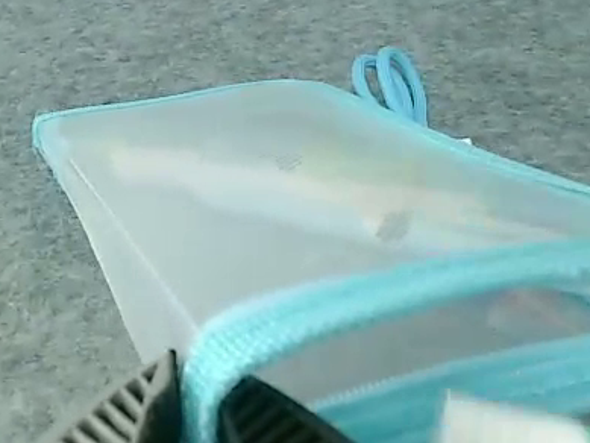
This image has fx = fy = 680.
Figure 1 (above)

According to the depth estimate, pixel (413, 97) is 28.8 cm from the camera.
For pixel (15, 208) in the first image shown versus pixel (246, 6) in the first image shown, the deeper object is pixel (246, 6) in the first image shown.
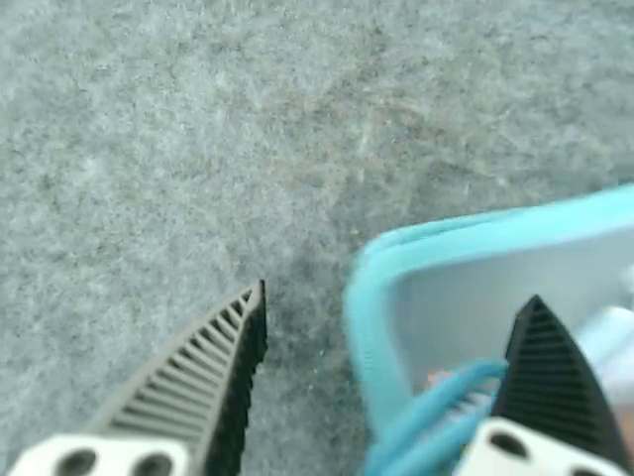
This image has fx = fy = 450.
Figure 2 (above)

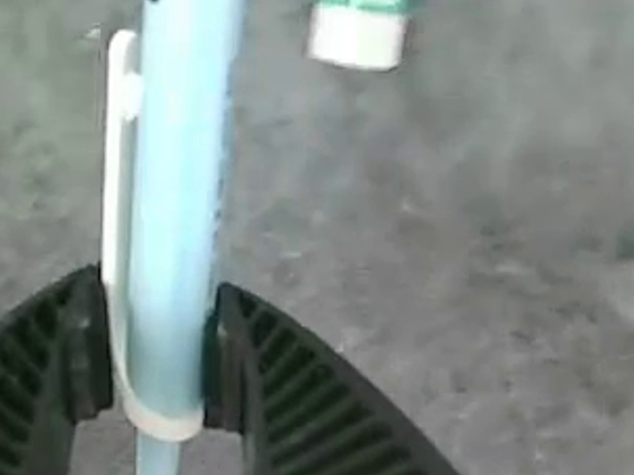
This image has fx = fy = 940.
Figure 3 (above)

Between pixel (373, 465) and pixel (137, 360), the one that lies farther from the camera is pixel (137, 360).
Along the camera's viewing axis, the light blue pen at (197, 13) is 9.9 cm out.
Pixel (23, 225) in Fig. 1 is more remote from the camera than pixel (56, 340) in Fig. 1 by 3.7 cm.
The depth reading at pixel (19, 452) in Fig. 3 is 9.6 cm.
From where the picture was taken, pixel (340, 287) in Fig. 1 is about 11.5 cm away.
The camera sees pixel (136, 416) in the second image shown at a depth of 8.2 cm.
